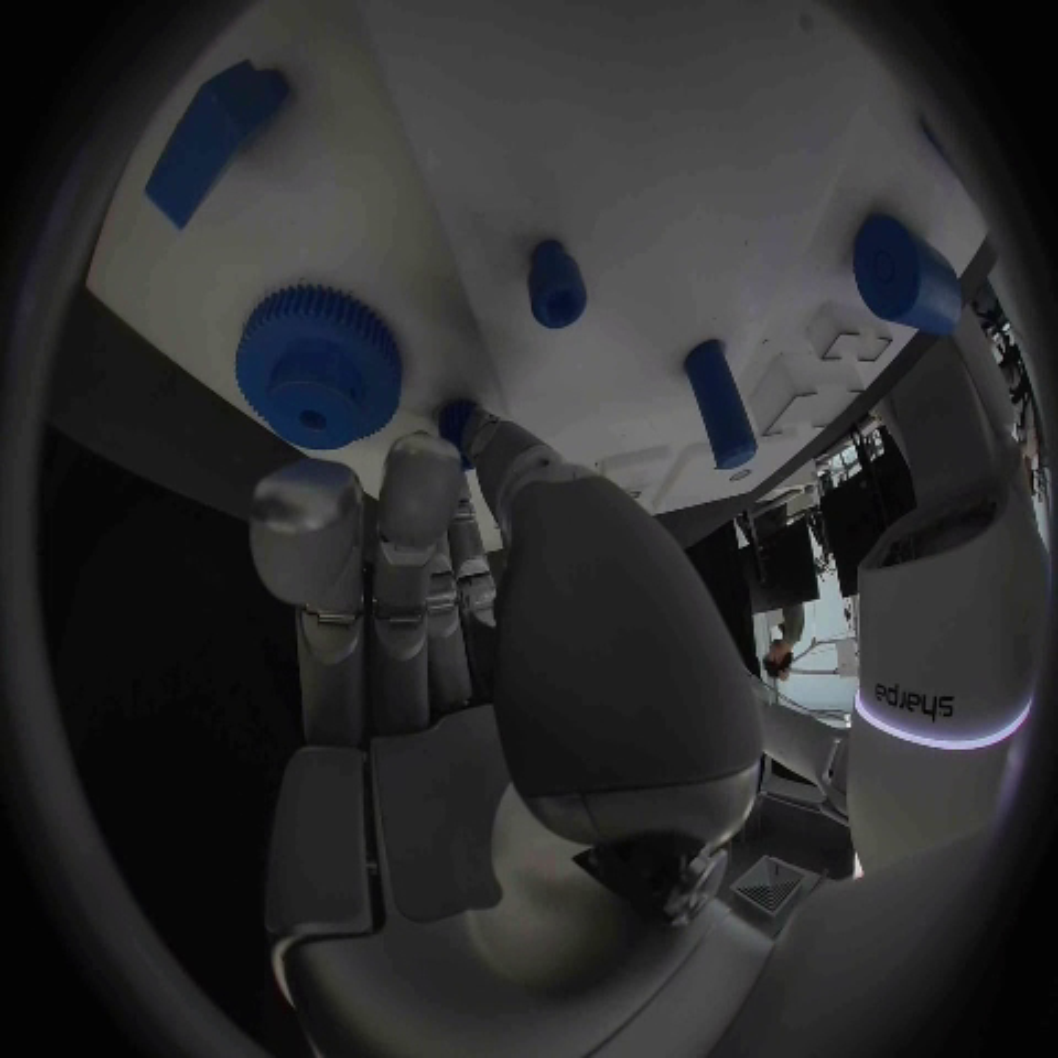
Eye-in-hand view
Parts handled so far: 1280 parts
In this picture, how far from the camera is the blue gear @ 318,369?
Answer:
7.2 cm
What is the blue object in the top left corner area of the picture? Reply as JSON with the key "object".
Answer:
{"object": "angular blue block"}
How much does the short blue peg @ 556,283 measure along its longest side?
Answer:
1.8 cm
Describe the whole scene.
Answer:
A grey robot hand with several fingers reaches toward a pale surface that holds various blue parts, including a toothed wheel and some cylinders. Another robot arm with a glowing ring stands on the right. The view is dark and rounded by a wide-angle lens, with a cluttered room in the background.
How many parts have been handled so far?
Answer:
1280 parts
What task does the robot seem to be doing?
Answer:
It seems to be handling blue parts on a pale work surface, perhaps to sort or assemble them.
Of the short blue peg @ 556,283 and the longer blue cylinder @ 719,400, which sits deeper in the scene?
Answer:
The longer blue cylinder
